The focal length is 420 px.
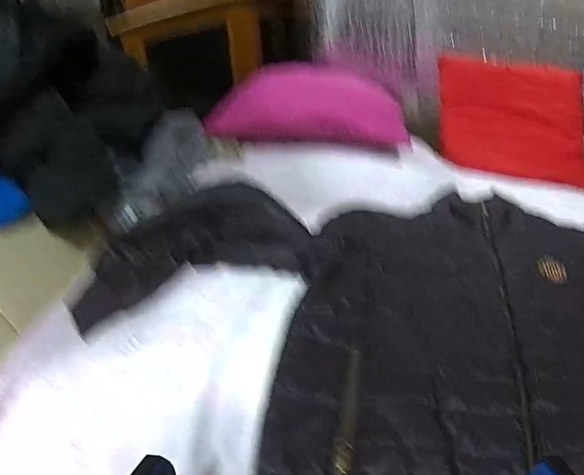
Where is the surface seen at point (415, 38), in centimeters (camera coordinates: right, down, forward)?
(30.9, -56.9, 102.2)

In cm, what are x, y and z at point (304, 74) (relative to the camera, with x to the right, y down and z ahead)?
(1.7, -35.7, 85.3)

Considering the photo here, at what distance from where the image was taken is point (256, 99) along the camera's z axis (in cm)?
79.7

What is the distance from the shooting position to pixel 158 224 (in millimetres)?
579

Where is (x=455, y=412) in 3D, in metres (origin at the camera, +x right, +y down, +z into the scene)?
(0.145, 0.152, 0.323)

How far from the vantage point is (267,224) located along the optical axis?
0.557 meters

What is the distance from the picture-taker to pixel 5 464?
35.1cm

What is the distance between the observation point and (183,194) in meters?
0.582

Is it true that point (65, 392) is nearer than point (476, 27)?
Yes

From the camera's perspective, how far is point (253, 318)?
0.502 m

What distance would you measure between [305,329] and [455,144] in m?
0.692

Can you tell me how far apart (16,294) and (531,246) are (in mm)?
804

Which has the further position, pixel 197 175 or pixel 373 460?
pixel 197 175

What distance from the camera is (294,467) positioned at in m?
0.305

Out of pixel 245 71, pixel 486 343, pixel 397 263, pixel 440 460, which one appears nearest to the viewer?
pixel 440 460

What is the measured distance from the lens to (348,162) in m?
0.787

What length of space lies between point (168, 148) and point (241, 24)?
0.410 metres

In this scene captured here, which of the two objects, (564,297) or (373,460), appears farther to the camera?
(564,297)

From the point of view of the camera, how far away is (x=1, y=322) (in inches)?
20.70

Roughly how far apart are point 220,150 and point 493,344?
2.127 feet

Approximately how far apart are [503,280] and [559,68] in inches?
32.55

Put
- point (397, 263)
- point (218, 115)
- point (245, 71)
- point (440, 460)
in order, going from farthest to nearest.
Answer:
point (245, 71), point (218, 115), point (397, 263), point (440, 460)

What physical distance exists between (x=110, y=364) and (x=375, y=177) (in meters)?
0.550
